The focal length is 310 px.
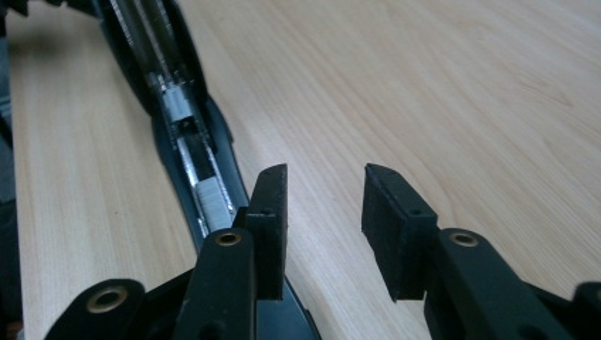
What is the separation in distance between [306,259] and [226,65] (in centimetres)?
18.9

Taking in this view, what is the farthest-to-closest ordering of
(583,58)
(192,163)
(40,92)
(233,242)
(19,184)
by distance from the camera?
(583,58), (40,92), (19,184), (192,163), (233,242)

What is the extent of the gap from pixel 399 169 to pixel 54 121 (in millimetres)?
271

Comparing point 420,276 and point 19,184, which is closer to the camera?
point 420,276

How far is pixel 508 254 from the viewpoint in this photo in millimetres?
188

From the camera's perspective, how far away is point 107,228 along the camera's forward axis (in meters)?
0.196

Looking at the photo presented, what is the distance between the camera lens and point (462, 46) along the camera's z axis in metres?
0.295

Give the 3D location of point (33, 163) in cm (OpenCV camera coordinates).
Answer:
(-19.4, -0.4, 22.2)

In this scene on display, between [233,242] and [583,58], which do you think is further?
[583,58]

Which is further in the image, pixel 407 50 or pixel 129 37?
pixel 407 50

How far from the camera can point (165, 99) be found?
0.652ft

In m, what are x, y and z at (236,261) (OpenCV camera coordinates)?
(-0.013, 0.018, 0.062)

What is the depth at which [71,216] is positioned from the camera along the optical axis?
0.201 metres

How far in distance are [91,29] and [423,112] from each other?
13.00 inches

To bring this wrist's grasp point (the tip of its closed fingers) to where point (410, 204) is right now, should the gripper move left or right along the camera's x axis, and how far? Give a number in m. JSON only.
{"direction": "right", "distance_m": 0.019}

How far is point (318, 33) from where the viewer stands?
0.304m

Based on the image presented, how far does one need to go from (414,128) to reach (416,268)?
0.185m

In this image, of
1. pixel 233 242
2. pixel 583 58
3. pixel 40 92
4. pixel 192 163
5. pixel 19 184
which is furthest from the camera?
pixel 583 58

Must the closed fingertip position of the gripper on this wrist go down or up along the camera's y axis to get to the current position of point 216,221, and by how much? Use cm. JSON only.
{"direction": "down", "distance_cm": 1.9}

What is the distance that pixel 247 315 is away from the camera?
4.9cm

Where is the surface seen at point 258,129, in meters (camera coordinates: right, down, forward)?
(-0.032, -0.031, 0.240)

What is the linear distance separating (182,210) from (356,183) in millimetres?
119

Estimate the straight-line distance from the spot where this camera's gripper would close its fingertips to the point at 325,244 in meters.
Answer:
0.089

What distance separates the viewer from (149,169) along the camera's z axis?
221 millimetres

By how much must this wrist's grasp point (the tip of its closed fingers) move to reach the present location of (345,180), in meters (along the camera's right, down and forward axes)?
(0.023, 0.001, 0.104)

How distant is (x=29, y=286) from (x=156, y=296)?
178 mm

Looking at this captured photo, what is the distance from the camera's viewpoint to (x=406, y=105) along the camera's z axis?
0.254 m
